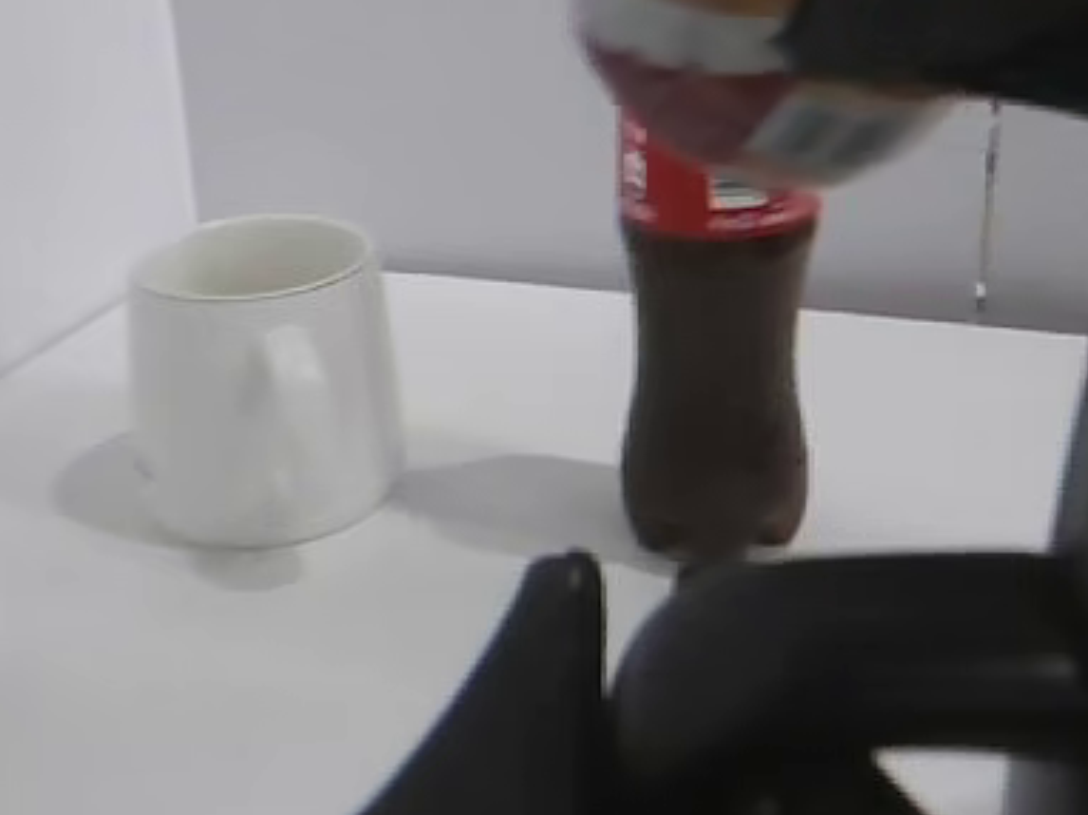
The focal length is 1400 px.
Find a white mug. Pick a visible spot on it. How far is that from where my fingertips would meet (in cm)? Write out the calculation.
Where the fingertips would meet: at (634, 692), depth ~ 12.0 cm
White mug: at (269, 440), depth ~ 44.8 cm
Forward = object depth - fingertip depth = 44.8 - 12.0 = 32.8 cm
Right of the fingertips ~ -10.9 cm
Down from the fingertips ~ 1.6 cm
Distance = sqrt(forward**2 + right**2 + down**2) = sqrt(32.8**2 + (-10.9)**2 + 1.6**2) = 34.6 cm
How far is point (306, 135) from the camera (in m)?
0.70
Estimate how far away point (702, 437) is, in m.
0.43
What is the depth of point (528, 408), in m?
0.55
